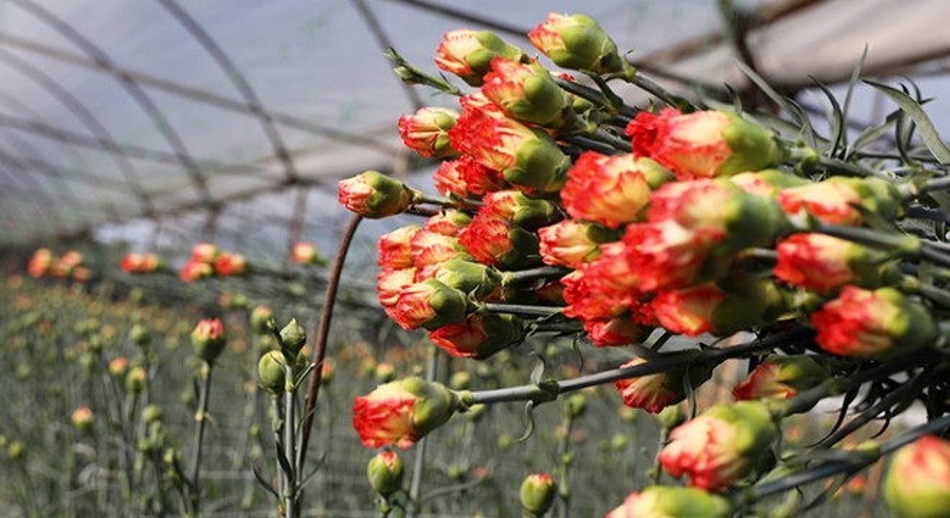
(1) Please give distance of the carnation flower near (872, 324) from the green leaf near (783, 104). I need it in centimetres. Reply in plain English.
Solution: The distance of the carnation flower near (872, 324) from the green leaf near (783, 104) is about 17.5 centimetres.
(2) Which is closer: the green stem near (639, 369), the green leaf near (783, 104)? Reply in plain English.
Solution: Out of the green stem near (639, 369) and the green leaf near (783, 104), closest to the camera is the green stem.
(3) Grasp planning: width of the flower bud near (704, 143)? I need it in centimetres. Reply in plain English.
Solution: From the image, the width of the flower bud near (704, 143) is estimated at 2.3 centimetres.
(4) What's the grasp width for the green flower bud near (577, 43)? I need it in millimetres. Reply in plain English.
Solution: The physical width of the green flower bud near (577, 43) comes out to 22 millimetres.
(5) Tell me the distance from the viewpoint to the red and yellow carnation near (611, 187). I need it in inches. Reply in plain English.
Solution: From where the picture was taken, the red and yellow carnation near (611, 187) is about 17.3 inches away.
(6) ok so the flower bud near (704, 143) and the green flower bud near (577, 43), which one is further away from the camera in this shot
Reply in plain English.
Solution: Of the flower bud near (704, 143) and the green flower bud near (577, 43), the one with the larger depth is the green flower bud.
